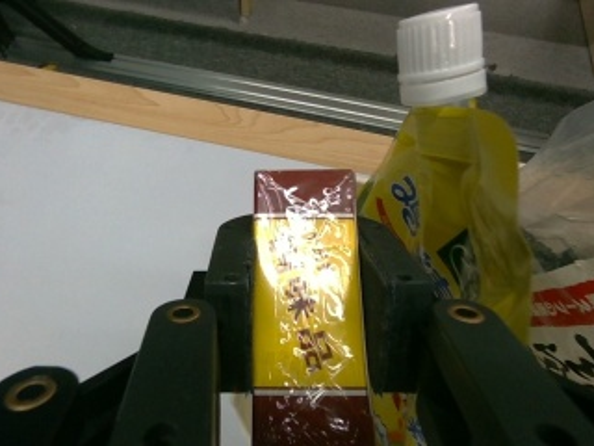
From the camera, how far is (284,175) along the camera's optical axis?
4.00 inches

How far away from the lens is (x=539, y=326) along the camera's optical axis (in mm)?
162

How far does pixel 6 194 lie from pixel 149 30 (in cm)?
118.7

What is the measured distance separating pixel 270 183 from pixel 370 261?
32 millimetres

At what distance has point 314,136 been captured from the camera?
0.374m

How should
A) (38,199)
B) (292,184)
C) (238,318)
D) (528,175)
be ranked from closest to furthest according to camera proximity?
(238,318) < (292,184) < (528,175) < (38,199)

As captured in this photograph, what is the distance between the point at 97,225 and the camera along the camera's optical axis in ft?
0.963

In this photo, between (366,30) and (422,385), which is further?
(366,30)

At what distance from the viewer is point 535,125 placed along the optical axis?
1.226 meters

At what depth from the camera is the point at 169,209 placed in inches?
12.05

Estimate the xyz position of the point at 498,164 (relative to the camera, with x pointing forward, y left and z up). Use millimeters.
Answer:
(122, -58, 17)

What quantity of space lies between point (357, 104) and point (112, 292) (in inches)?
41.36

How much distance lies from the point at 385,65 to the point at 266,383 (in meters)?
1.346

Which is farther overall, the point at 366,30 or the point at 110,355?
the point at 366,30

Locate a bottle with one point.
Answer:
[451, 175]

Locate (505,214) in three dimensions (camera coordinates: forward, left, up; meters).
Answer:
(0.123, -0.061, 0.002)

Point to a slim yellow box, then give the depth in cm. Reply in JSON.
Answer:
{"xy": [305, 307], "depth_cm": 9.1}

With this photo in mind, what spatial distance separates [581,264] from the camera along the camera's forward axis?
0.424ft

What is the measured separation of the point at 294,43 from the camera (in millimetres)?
1309
